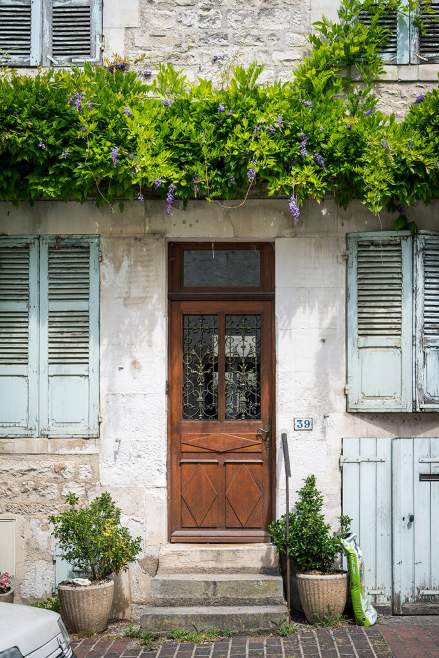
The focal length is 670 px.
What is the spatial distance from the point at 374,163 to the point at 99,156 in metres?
2.42

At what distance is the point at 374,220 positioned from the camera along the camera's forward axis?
6422 millimetres

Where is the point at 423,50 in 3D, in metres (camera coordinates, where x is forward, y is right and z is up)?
(6.50, 1.98, 2.71)

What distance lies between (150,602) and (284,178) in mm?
3920

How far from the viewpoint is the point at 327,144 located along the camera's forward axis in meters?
5.91

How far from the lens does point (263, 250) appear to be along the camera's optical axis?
6.64 metres

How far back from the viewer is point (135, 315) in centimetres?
639

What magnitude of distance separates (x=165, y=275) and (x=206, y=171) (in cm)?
109

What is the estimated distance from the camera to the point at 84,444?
6324 millimetres

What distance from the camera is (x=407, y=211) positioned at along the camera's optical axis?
253 inches

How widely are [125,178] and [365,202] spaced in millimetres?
2137

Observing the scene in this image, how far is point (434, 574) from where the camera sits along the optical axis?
6164 millimetres

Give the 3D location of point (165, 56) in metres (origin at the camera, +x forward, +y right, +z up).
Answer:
(6.43, -0.52, 2.62)

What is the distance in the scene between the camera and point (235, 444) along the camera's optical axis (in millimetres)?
6535

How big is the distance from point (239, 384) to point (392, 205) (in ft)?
7.40

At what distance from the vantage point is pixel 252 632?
18.5 feet

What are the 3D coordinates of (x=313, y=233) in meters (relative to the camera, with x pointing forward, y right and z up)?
(6.42, 0.90, 0.92)

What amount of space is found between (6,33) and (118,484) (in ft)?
14.7
